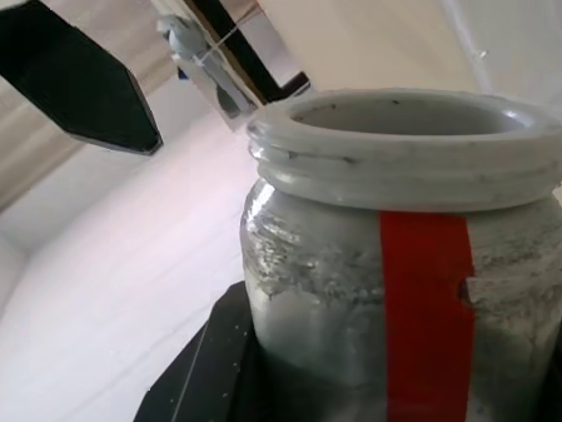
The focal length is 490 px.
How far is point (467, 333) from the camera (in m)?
0.059
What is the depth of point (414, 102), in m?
0.077
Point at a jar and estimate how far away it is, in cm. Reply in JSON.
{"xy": [366, 172], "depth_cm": 5.6}
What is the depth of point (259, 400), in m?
0.070
